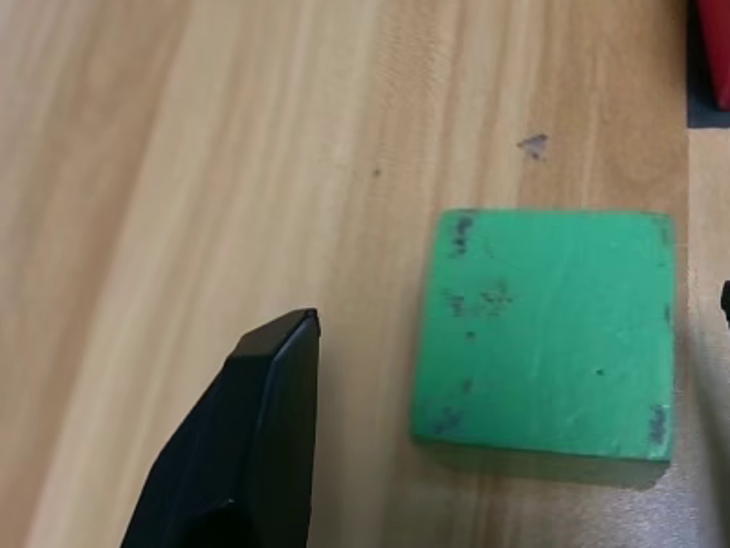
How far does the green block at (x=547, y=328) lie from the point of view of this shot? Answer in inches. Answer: 4.6 inches
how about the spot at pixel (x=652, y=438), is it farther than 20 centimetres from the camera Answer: no
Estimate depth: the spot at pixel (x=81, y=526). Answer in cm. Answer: 16.9 centimetres
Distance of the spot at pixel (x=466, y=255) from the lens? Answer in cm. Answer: 12.6 centimetres
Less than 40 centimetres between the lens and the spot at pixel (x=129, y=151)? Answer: yes
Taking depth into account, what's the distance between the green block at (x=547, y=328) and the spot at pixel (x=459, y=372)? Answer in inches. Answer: 0.6 inches
